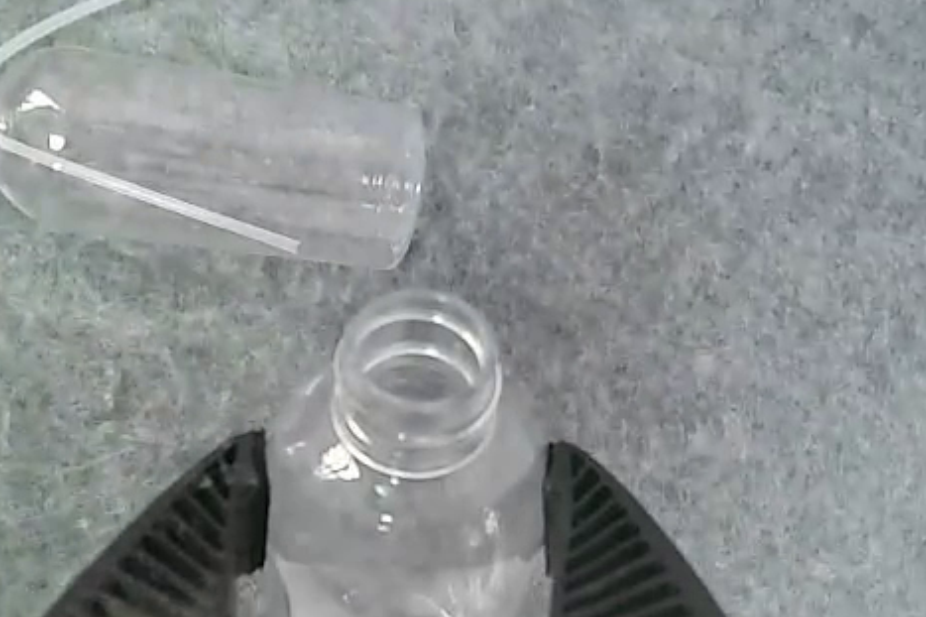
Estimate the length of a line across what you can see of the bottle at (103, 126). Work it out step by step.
Actual size ~ 4.5 cm
Edges: (89, 232), (113, 55)
Size in the image = sqrt((113 - 89)**2 + (232 - 55)**2) = 179 px
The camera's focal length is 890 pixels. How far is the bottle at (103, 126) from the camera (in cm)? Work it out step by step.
Depth = focal length * actual size / size in the image = 890 * 4.5 / 179 = 22.4 cm
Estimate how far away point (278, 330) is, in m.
0.240
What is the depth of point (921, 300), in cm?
31.6
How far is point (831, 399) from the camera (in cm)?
29.9
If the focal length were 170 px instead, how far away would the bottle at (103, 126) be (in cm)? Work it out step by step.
Depth = focal length * actual size / size in the image = 170 * 4.5 / 179 = 4.3 cm
